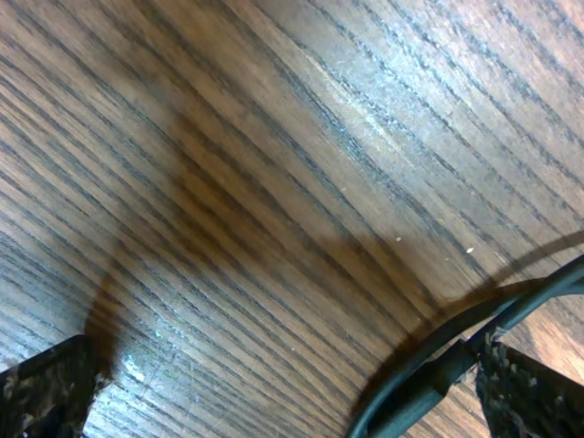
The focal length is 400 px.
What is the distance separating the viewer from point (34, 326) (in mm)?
93

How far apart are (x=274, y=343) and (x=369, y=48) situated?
0.07 metres

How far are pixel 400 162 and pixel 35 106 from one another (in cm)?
7.9

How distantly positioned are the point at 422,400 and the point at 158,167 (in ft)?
0.30

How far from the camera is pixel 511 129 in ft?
0.30

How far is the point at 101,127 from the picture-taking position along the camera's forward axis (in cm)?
8.2

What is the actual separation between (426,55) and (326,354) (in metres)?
0.08

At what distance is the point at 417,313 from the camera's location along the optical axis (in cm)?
10.3

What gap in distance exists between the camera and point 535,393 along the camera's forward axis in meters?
0.07

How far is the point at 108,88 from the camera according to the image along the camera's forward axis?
0.08m

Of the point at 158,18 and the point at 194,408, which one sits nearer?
the point at 158,18

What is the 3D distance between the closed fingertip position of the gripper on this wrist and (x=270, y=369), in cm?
1.1

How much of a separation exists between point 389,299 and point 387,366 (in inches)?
0.80

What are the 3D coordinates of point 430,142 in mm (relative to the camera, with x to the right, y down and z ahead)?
(32, -17, 91)

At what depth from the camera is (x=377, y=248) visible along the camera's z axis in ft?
0.32

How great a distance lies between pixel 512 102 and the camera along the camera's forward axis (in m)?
0.09

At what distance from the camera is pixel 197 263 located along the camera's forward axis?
0.09m

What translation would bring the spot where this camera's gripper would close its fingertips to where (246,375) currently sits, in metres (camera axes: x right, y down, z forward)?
(-0.011, 0.007, 0.008)

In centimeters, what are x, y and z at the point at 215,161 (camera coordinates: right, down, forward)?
(-1.7, -1.3, 8.7)

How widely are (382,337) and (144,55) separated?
0.09 meters

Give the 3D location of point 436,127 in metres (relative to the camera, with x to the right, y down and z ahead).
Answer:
(0.033, -0.021, 0.090)

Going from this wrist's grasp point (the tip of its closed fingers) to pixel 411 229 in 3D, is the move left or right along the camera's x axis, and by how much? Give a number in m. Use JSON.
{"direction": "right", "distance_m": 0.030}
